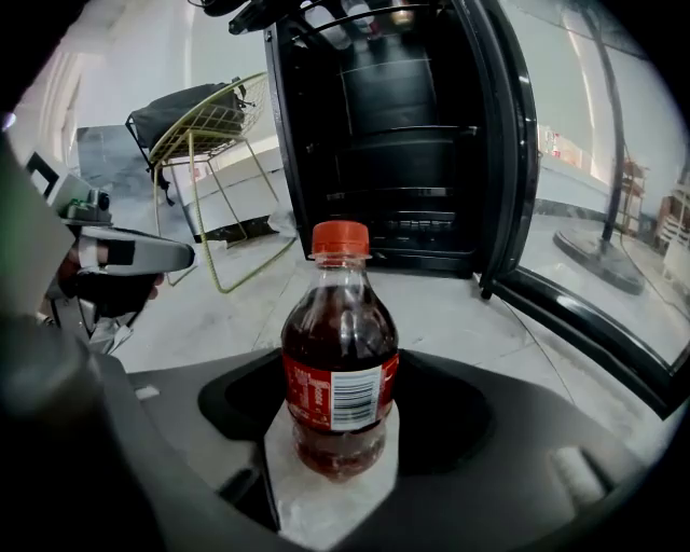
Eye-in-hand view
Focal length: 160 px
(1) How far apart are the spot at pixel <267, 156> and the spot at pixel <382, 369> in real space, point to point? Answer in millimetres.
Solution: Roughly 856 millimetres
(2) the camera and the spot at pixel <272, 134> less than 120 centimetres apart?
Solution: Yes
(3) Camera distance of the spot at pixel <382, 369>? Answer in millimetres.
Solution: Roughly 65 millimetres
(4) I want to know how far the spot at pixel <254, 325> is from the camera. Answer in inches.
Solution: Roughly 10.0 inches
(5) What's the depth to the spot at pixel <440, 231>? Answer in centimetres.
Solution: Roughly 29.5 centimetres
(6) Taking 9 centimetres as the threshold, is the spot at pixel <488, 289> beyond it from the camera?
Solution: Yes
